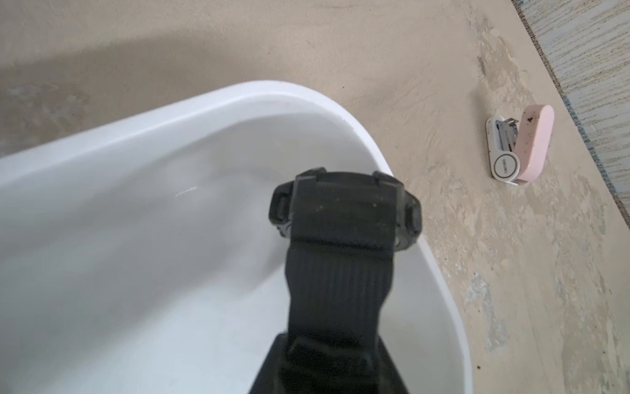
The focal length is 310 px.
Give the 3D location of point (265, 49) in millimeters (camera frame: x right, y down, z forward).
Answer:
(-31, -87, 189)

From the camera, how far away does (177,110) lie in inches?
3.82

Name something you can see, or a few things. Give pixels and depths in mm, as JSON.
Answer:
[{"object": "curved white wall", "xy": [189, 107], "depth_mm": 99}, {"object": "small stapler", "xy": [518, 145], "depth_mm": 256}, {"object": "matte case", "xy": [341, 213], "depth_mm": 78}]

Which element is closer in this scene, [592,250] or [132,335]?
[132,335]

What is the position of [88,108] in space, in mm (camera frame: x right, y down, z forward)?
(-103, -38, 144)

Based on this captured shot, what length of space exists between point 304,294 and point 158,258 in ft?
0.316

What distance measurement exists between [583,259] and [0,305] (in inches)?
17.80

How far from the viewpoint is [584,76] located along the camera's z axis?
380 mm

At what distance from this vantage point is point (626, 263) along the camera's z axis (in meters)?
0.371

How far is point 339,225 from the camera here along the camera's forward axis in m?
0.077

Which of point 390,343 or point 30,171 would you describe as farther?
point 390,343

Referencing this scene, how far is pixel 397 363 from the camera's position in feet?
0.513

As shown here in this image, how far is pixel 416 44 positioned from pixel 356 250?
0.794 feet

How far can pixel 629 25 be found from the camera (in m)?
0.328

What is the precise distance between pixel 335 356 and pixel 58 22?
7.09 inches

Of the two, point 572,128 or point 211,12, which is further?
point 572,128

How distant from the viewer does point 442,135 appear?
253 mm

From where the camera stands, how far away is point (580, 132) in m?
0.415
